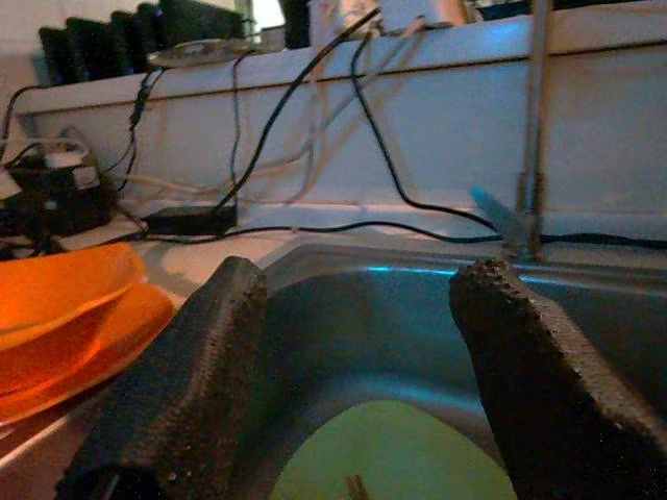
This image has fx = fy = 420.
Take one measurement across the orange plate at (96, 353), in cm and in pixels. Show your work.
Real span ≈ 13.9 cm
Endpoints: (15, 421), (165, 297)
Span in pixels = sqrt((165 - 15)^2 + (421 - 297)^2) = 195 px
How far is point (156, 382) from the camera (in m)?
0.06
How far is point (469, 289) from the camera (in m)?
0.09
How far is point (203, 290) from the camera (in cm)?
8.3
